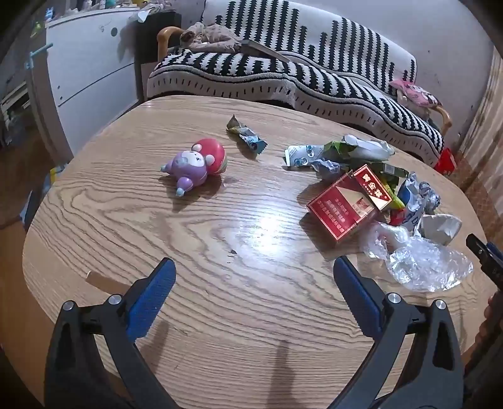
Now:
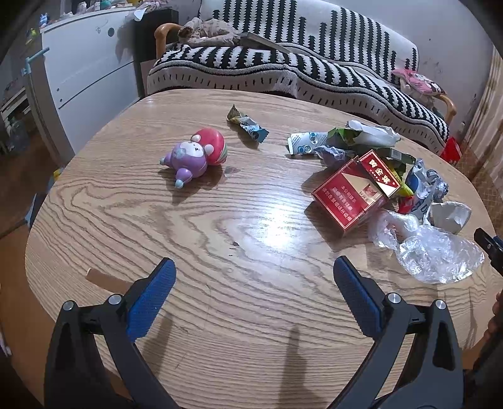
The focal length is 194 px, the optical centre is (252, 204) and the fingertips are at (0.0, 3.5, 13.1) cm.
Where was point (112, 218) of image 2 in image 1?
[113, 222]
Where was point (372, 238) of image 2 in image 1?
[363, 248]
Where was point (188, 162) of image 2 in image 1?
[189, 171]
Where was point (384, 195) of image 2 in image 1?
[376, 208]
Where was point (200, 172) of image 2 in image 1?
[200, 181]
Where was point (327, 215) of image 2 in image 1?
[321, 226]
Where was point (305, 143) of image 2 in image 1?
[301, 156]
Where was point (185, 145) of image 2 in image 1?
[186, 155]
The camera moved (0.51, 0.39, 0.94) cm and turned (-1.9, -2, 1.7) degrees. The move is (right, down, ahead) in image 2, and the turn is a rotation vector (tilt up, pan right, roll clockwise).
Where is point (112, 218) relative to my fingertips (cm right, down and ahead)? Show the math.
Match in image 1: (113, 222)
Lens distortion: noticeable, but triangulation still works here
With the camera's turn undone = (113, 222) rotated by (1.9, 2, -1.7) degrees = (124, 219)
Shift in x = 124 - 112 = 12 px
Pixels from centre = 124 - 252 = -128 px
Depth = (focal length * move right - pixels from centre * move ahead) / shift = (194 * 0.51 - (-128) * 0.94) / 12 = (98.94 - (-120.32)) / 12 = 219.26 / 12 = 18.3 cm
Right of the camera ≈ -16.3 cm
Down from the camera ≈ 1.7 cm
From the fingertips = (right, down, depth) - fingertips = (-16.3, 1.7, 18.3) - (0.0, 3.5, 13.1) = (-16.3, -1.8, 5.2) cm
Between the fingers? no
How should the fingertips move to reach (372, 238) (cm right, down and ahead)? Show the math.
Match in image 1: (363, 248)
Lens distortion: too large to triangulate
Depth by eye ≈ 19.3 cm
Right of the camera ≈ 14.1 cm
Down from the camera ≈ 4.0 cm
From the fingertips = (right, down, depth) - fingertips = (14.1, 4.0, 19.3) - (0.0, 3.5, 13.1) = (14.1, 0.5, 6.2) cm
Between the fingers? no
